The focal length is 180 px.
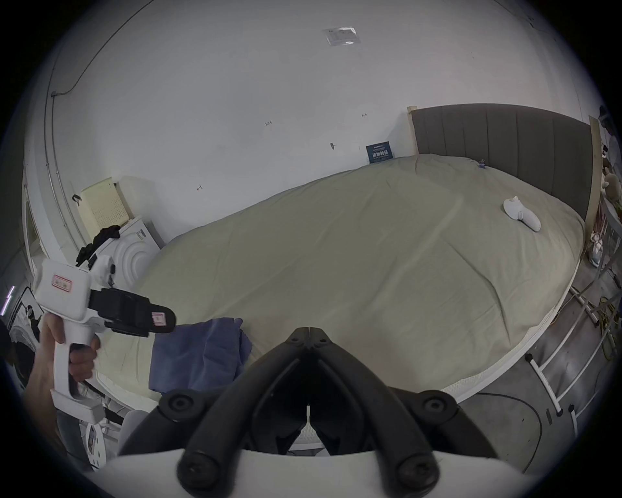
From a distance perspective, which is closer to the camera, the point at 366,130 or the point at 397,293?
the point at 397,293

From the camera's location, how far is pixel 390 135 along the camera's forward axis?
40.85 inches

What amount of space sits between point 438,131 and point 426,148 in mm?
182

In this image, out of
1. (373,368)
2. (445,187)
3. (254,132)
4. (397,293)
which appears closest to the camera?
(373,368)

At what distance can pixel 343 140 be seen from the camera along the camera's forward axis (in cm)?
105.7

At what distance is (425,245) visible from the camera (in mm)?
340

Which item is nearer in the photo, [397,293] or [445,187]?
[397,293]

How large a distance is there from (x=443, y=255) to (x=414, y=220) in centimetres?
14.5

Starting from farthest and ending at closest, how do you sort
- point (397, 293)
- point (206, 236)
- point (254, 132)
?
point (254, 132), point (206, 236), point (397, 293)

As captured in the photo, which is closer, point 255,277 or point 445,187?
point 255,277

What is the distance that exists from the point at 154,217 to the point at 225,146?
2.997ft

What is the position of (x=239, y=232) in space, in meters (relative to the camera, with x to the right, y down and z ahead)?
(-0.308, -0.072, 0.748)

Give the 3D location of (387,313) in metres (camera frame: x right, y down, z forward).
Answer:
(0.116, 0.098, 0.255)

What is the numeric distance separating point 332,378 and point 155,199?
68.13 inches

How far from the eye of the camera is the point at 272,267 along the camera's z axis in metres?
0.448

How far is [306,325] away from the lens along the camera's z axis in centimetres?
28.7

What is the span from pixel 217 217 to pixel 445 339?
1.441 m

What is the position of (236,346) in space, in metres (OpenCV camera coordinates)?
(-0.119, 0.156, 0.253)

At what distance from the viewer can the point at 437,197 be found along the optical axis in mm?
464

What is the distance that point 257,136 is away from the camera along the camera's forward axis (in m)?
1.005

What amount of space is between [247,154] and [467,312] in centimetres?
129.7

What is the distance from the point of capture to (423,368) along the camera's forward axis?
6.70 inches

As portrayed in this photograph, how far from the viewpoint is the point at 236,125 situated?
95.1 centimetres
